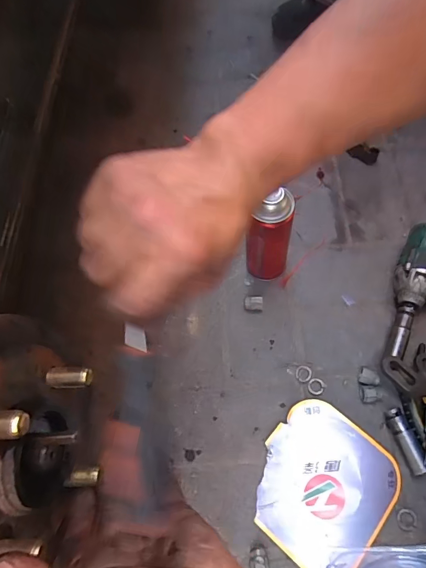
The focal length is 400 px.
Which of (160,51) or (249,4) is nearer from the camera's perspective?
(160,51)

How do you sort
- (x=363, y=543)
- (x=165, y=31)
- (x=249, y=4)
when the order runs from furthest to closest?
(x=249, y=4)
(x=165, y=31)
(x=363, y=543)

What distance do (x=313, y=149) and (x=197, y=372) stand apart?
368 mm

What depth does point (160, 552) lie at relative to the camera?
9.67 inches

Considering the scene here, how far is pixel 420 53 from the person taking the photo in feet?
0.736

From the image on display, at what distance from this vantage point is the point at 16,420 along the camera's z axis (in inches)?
8.02

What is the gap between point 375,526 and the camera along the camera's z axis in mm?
424

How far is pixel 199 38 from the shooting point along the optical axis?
2.801 ft

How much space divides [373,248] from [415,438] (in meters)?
0.281

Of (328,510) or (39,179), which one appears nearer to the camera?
(328,510)

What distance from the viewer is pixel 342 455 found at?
464 mm

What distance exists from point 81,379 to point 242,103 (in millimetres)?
203

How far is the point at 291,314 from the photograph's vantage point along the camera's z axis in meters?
0.562

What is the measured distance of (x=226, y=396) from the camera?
0.527 metres

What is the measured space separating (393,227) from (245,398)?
352 millimetres

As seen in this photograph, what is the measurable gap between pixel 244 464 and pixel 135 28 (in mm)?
766

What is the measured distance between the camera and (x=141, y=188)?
0.225 metres

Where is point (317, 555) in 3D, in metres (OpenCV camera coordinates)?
(0.117, 0.303, 0.425)

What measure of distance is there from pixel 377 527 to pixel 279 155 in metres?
0.420

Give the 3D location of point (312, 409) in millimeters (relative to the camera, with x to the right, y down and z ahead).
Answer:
(126, 158, 488)

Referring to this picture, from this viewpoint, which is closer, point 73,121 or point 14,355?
point 14,355

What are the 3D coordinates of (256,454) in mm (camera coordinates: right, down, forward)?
(56, 212, 489)

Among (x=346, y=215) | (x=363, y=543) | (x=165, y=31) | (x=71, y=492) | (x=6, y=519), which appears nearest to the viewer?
(x=6, y=519)
